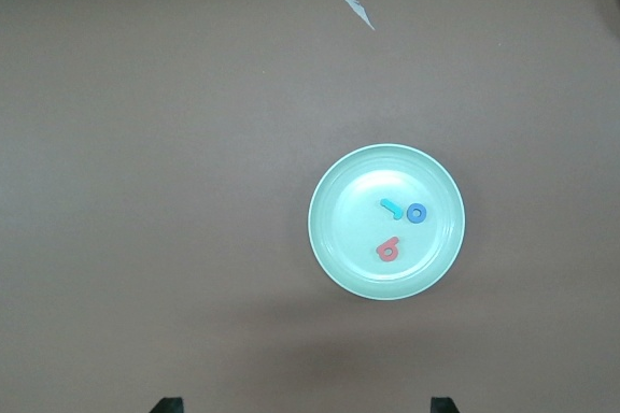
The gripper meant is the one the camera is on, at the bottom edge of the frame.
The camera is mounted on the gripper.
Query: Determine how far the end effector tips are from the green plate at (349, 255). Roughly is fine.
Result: Around 39 cm
